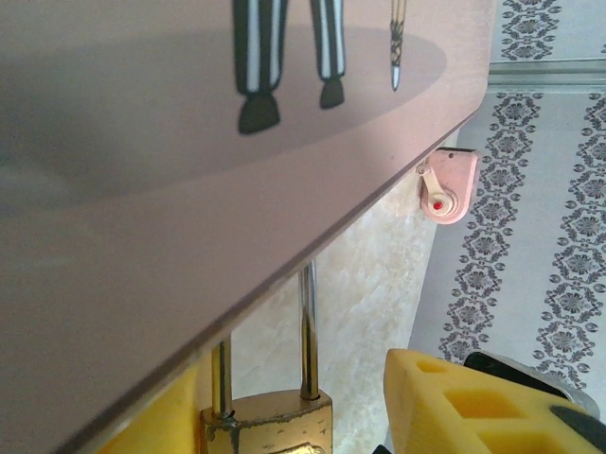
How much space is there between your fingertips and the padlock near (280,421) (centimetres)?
1.5 centimetres
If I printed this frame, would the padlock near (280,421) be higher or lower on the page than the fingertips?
lower
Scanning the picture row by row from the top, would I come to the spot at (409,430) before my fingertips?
no
